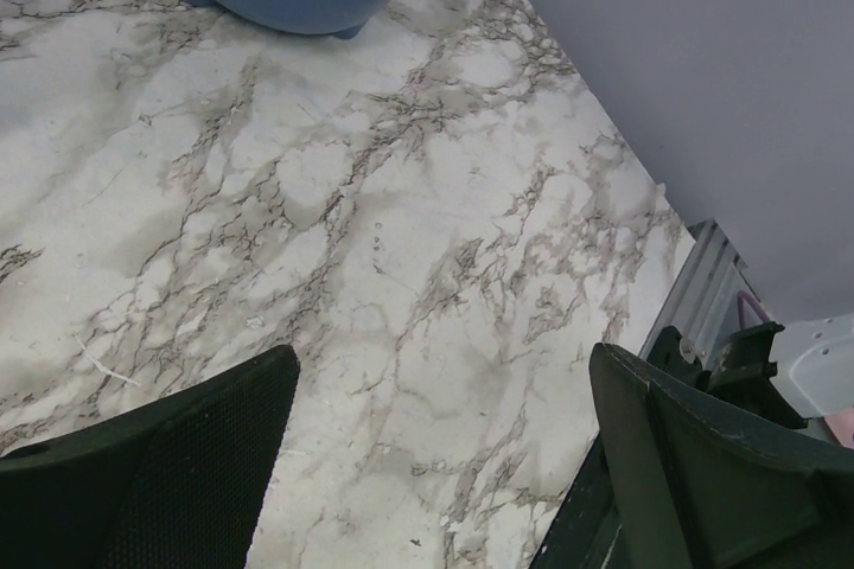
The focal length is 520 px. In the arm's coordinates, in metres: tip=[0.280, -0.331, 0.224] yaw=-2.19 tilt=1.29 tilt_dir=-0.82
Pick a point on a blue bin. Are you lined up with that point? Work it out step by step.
Blue bin: pixel (345, 24)
Spot straight below the gripper: (260, 421)
Error right in the picture ~ 0.018 m
Error up in the picture ~ 0.299 m
Picture right, in the arm's axes = (cos(yaw), sin(yaw)) = (cos(-2.19), sin(-2.19)) = (-0.580, -0.814)
Picture up, in the arm's axes = (-sin(yaw), cos(yaw)) = (0.814, -0.580)
Move = error right * picture right + error up * picture up = 0.018 * (-0.580, -0.814) + 0.299 * (0.814, -0.580) = (0.233, -0.188) m
Target = tip + move = (0.280, -0.331) + (0.233, -0.188) = (0.513, -0.519) m
Distance to move = sqrt(0.233**2 + (-0.188)**2) = 0.299 m
Lined up (within 0.02 m)? 0.299 >= 0.02, so no
